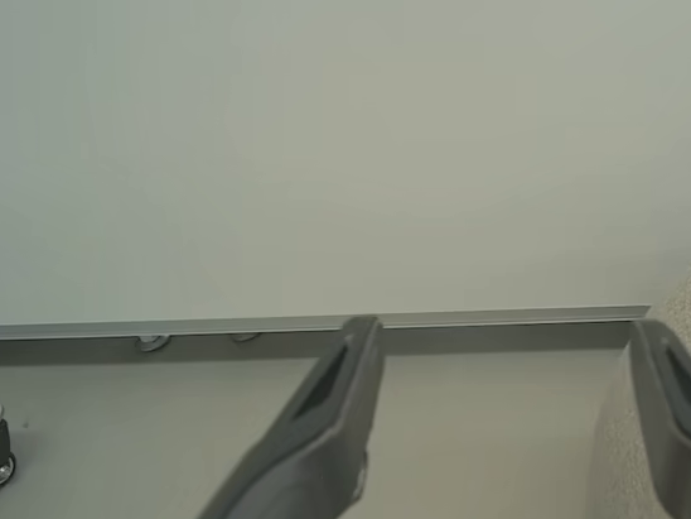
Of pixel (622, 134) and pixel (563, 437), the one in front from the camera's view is pixel (622, 134).
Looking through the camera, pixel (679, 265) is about 0.536 m away.
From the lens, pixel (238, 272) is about 0.631 m away.
